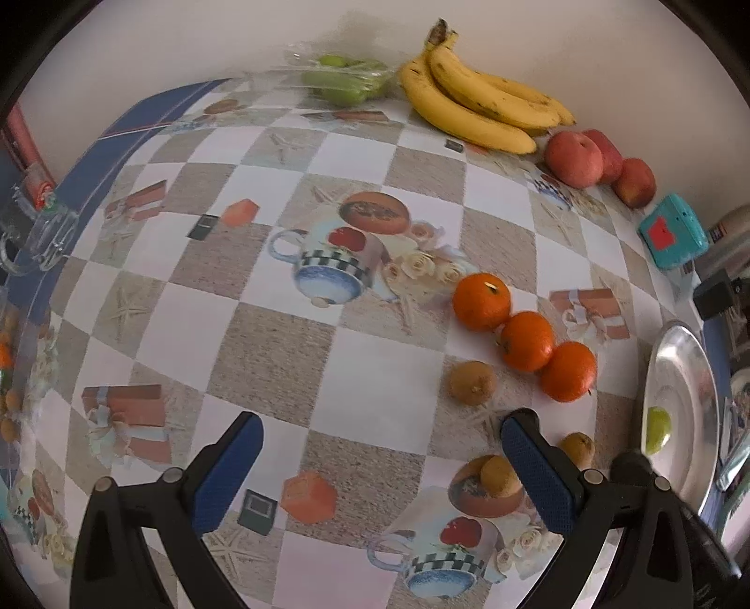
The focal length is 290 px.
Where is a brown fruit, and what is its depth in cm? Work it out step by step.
Pixel: (472, 383)
Opposite edges: (472, 360), (472, 405)
Size in the image = 405 − 360 = 45 px
Actual size ≈ 2.4 cm
Depth = focal length × actual size ÷ size in the image = 290 × 2.4 ÷ 45 = 15.5 cm
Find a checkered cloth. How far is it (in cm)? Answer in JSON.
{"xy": [212, 320], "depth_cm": 16.1}
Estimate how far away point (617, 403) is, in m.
0.170
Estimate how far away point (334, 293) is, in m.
0.176
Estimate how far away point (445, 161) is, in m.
0.228
